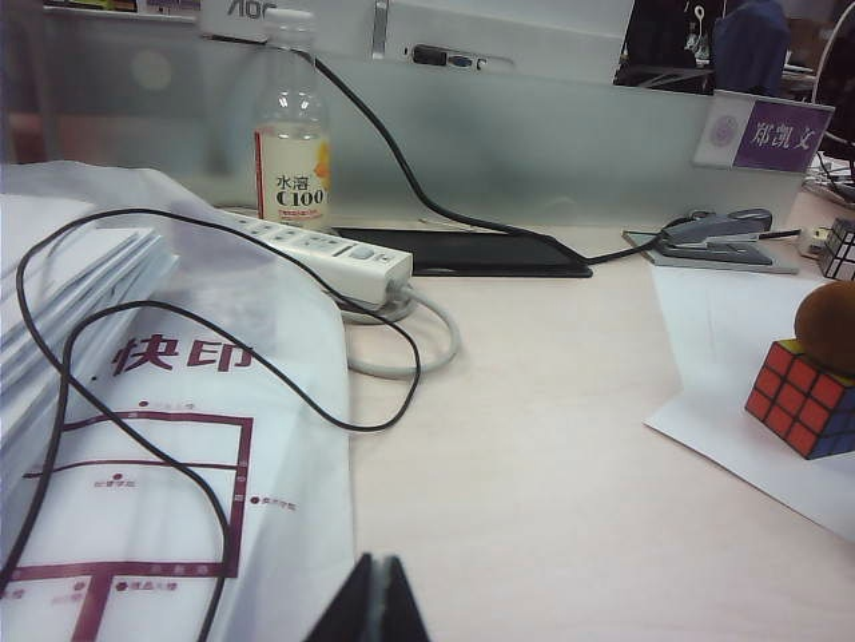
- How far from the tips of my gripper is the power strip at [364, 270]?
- Something like 14.6 inches.
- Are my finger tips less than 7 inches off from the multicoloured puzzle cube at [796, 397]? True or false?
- false
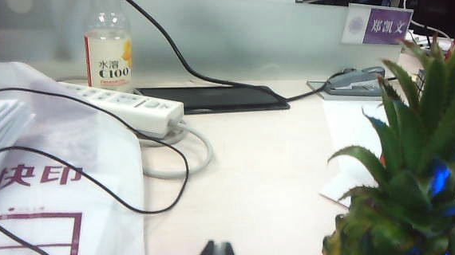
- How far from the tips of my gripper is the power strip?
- Something like 15.2 inches.
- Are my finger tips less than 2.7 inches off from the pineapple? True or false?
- false
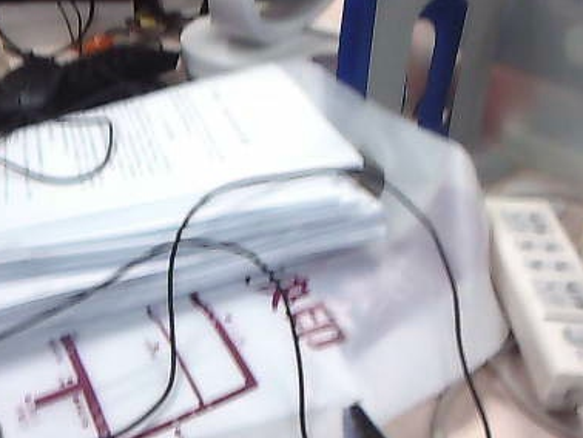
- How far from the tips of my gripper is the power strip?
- Something like 15.4 inches.
